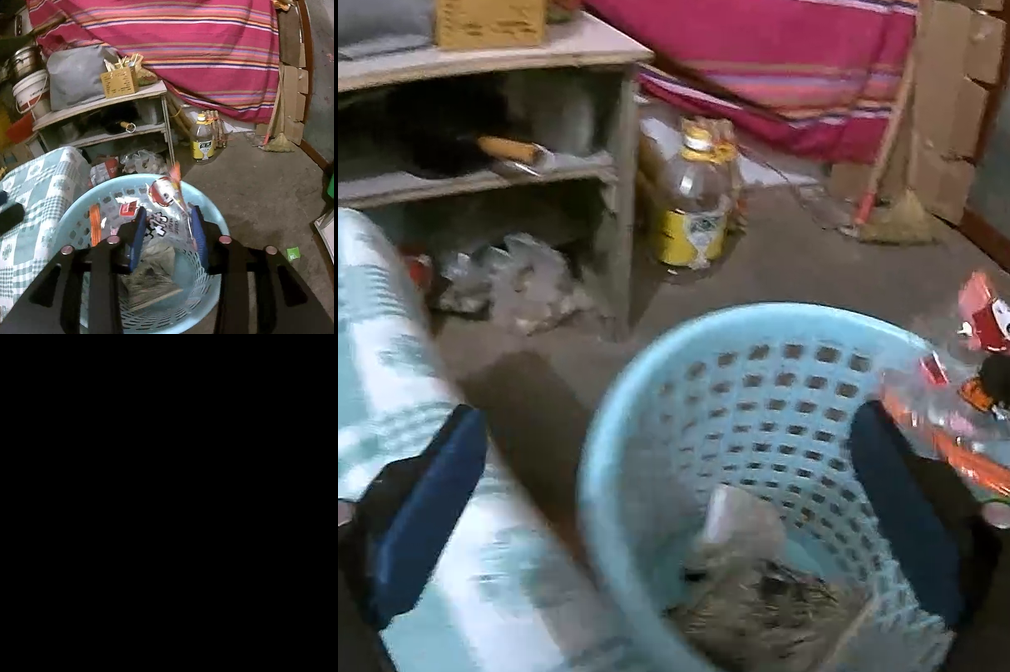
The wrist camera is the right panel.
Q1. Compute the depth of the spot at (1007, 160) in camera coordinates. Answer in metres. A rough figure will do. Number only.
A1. 1.23

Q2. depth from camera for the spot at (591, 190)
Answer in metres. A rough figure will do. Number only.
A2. 0.90

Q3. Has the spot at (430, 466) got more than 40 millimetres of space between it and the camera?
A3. yes

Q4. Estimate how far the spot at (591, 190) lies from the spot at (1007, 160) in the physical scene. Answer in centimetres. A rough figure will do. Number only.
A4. 122

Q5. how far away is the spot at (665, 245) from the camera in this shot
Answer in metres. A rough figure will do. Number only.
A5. 1.09

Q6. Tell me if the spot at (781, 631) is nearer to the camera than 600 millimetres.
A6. yes

